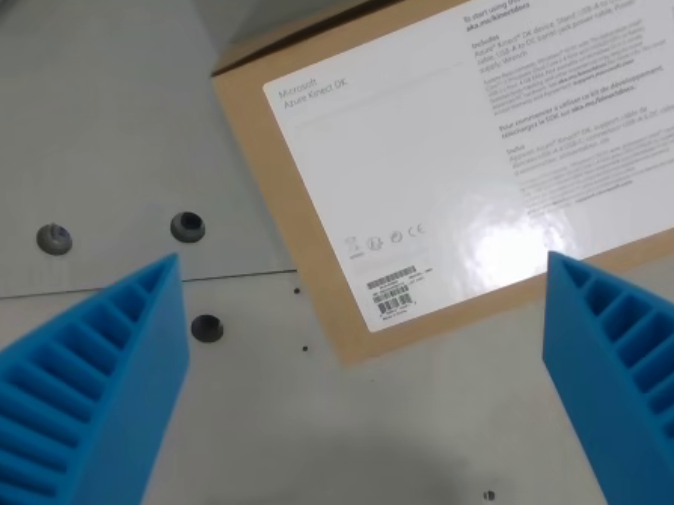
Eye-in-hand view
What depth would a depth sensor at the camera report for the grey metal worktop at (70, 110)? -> 45.6 centimetres
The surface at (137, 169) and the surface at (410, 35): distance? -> 16.6 centimetres
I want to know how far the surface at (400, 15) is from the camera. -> 37.6 centimetres
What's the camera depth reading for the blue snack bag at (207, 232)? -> I can't answer that: there isn't a blue snack bag in the photo.
